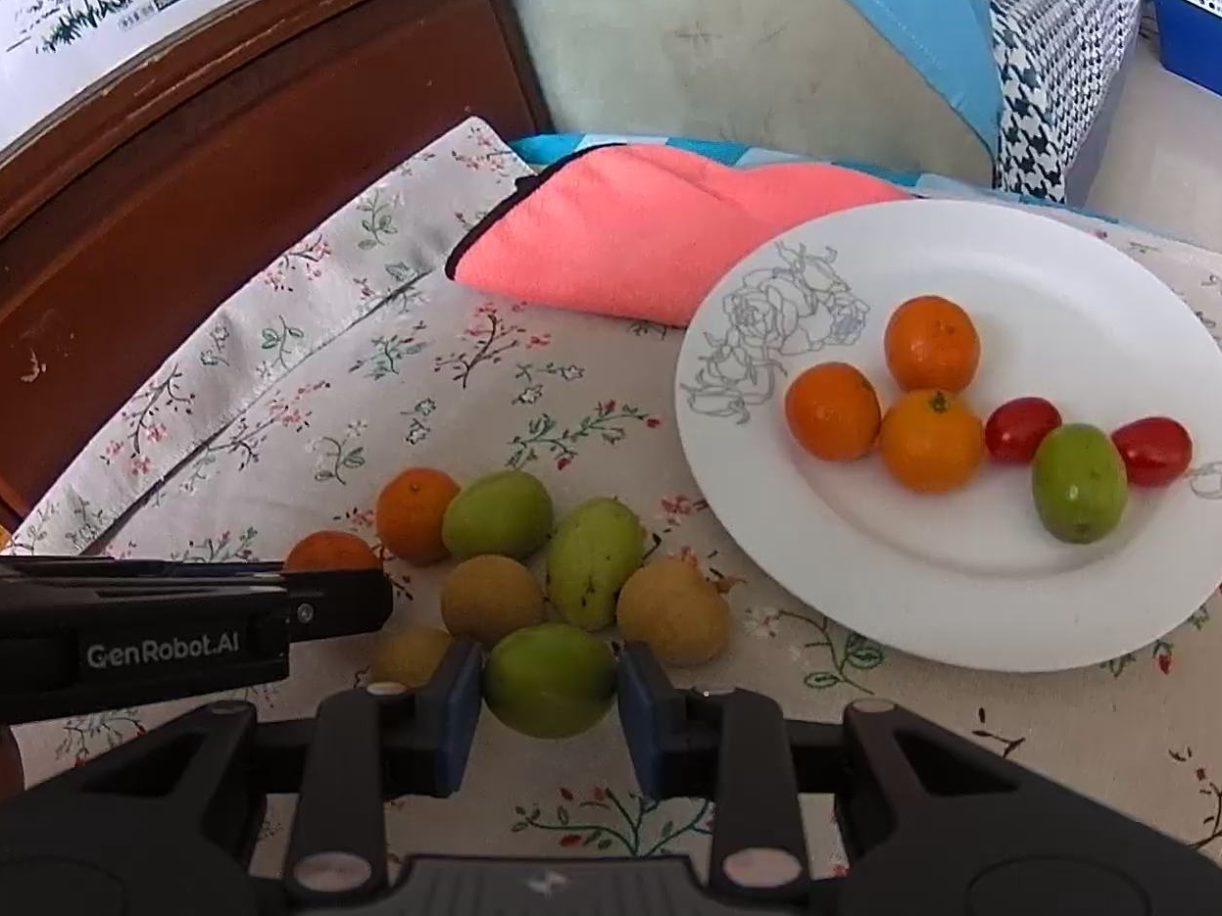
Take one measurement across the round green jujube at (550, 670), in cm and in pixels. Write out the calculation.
Real span ≈ 2.2 cm
Edges: (550, 623), (550, 739)
Span in pixels = 739 − 623 = 116 px
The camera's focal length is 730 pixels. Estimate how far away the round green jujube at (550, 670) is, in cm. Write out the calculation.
Depth = focal length × real span / span in pixels = 730 × 2.2 / 116 = 13.8 cm
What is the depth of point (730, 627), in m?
0.184
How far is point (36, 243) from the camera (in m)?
0.286
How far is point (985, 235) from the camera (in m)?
0.244
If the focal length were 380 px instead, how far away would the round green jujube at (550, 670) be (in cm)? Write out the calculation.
Depth = focal length × real span / span in pixels = 380 × 2.2 / 116 = 7.2 cm
